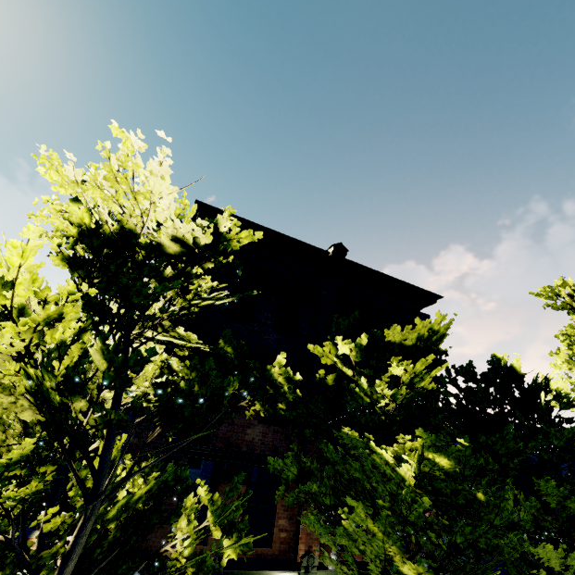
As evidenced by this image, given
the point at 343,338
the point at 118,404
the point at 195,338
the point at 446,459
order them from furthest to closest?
the point at 343,338, the point at 195,338, the point at 446,459, the point at 118,404

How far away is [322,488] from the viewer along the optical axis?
6624 mm

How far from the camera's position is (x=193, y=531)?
14.3ft

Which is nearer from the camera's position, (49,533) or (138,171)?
(138,171)

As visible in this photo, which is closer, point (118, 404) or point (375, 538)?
point (118, 404)

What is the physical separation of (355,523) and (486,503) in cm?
244

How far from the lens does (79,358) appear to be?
421cm

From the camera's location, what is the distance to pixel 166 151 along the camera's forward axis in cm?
347

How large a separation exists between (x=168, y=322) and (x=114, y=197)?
4741 mm

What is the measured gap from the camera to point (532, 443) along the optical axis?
8.39m

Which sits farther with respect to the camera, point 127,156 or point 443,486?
point 443,486

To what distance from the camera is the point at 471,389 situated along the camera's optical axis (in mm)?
9769

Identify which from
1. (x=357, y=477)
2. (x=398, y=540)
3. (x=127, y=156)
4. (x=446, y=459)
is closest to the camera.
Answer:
(x=127, y=156)

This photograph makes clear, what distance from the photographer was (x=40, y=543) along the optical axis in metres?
4.59

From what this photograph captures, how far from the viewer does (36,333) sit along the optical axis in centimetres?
285

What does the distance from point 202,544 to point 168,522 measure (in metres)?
3.83

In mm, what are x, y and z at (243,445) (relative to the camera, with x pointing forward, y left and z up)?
(8835, 1307, -4718)

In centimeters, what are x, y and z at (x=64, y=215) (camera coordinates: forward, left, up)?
(460, 351, 113)

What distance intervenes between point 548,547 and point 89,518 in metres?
9.71

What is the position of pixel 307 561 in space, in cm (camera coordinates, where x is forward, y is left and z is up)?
(804, -54, -740)

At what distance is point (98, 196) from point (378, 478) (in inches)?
266

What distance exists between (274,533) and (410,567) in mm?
4685

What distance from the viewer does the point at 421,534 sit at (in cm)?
530
